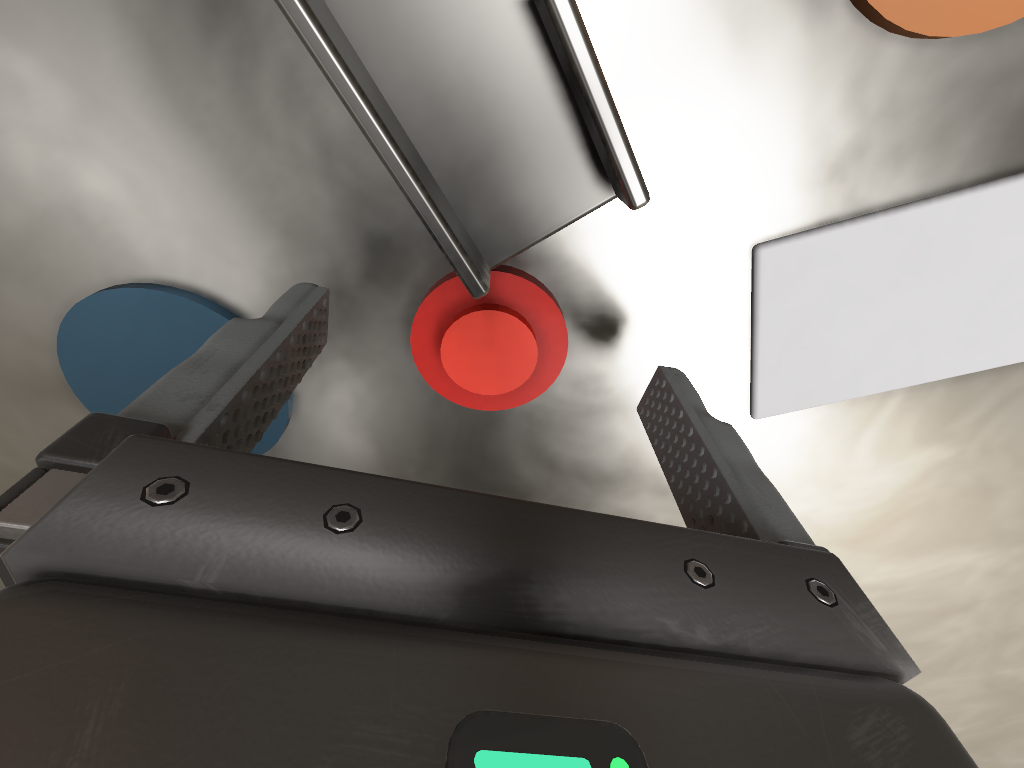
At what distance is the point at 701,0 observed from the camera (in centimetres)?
12.2

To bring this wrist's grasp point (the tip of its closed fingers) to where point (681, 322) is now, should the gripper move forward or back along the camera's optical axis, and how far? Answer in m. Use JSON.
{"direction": "forward", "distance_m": 0.023}

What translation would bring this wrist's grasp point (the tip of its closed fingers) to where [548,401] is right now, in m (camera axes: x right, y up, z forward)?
(0.021, -0.018, 0.043)

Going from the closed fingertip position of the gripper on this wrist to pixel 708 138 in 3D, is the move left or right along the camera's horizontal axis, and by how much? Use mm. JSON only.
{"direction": "right", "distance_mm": 67}

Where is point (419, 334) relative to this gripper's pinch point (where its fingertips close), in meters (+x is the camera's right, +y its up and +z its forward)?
(-0.029, 0.008, 0.015)

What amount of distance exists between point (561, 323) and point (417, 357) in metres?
0.057

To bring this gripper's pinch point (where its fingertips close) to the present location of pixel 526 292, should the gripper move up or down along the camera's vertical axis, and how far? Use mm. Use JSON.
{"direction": "up", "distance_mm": 22}

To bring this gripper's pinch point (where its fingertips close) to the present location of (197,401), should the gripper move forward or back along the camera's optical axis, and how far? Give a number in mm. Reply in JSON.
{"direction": "back", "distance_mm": 69}

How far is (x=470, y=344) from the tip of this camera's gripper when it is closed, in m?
0.015

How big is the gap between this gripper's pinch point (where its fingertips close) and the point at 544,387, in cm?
3.6

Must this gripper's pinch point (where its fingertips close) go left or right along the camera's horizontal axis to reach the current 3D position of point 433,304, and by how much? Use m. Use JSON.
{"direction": "left", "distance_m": 0.023}

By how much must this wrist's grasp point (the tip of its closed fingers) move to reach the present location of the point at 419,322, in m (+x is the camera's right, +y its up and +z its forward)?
(-0.029, 0.012, 0.012)

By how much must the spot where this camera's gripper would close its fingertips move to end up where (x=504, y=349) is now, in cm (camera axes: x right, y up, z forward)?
(0.2, 0.2, 1.2)

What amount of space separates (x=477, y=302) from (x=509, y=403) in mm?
46

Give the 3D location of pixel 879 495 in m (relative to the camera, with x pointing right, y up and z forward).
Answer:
(0.189, -0.057, 0.231)

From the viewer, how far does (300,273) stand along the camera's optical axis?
0.162m

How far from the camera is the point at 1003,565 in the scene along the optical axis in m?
0.265

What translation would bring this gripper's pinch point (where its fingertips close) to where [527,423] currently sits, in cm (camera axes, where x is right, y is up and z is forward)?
(1.2, -2.8, 4.9)

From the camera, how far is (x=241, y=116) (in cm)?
13.5

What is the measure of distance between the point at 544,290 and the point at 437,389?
0.059 metres
